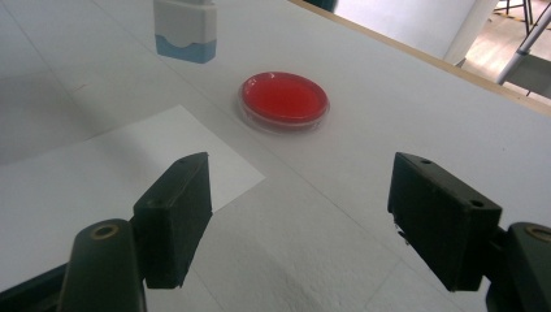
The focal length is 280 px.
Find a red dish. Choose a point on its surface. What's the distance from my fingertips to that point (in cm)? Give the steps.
Where the fingertips would meet: at (297, 172), depth: about 11.2 cm
Red dish: at (283, 100), depth: about 24.2 cm
Forward = object depth - fingertip depth = 24.2 - 11.2 = 13.0 cm
Right of the fingertips: about -0.1 cm
Down from the fingertips: about -5.3 cm
Distance = sqrt(forward^2 + right^2 + down^2) = sqrt(13.0^2 + (-0.1)^2 + (-5.3)^2) = 14.0 cm
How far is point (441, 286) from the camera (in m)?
0.152
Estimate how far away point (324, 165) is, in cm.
20.8
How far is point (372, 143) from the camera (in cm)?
23.5
